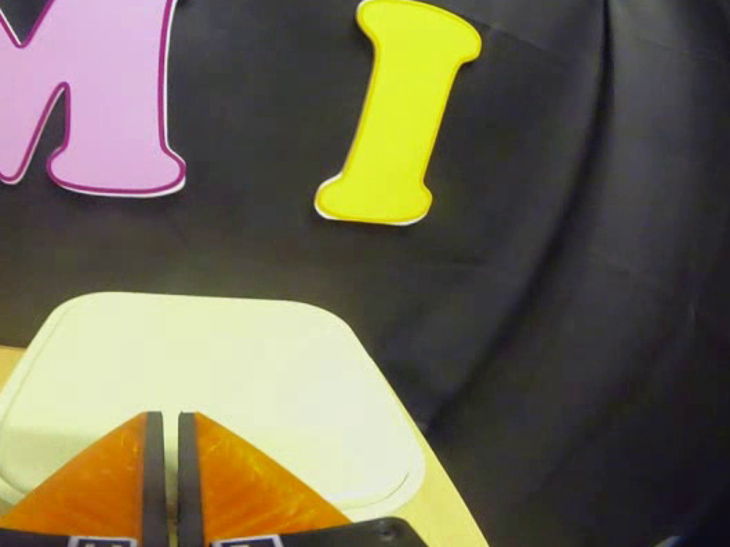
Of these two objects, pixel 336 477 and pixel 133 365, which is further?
pixel 133 365

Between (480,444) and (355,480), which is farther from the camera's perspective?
(480,444)

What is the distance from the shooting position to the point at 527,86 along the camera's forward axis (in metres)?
0.517

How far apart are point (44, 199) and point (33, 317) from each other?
0.706 feet

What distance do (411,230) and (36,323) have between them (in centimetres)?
52.4

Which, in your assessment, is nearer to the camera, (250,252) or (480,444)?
(250,252)

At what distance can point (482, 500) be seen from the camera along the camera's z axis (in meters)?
0.718

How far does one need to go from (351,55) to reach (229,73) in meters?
0.131

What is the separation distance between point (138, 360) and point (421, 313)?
503 millimetres

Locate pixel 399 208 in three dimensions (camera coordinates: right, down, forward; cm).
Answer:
(4.5, -8.7, 54.7)

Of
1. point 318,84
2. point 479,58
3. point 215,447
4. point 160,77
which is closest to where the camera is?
point 215,447

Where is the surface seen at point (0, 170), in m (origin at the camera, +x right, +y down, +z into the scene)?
(-0.366, -0.121, 0.330)

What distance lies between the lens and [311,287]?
0.577 m

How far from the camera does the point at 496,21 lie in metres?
0.452

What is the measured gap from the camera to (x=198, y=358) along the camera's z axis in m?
0.233

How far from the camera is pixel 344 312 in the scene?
62.4cm

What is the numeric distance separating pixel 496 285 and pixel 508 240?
84 mm

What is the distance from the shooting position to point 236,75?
383 mm

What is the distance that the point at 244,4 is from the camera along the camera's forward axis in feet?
1.131

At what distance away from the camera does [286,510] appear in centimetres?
9.5

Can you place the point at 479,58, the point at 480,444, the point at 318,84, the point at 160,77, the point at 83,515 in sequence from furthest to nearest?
the point at 480,444
the point at 479,58
the point at 318,84
the point at 160,77
the point at 83,515

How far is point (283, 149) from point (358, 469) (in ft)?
1.221

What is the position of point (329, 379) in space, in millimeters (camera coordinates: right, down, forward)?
(-17, 67, 245)
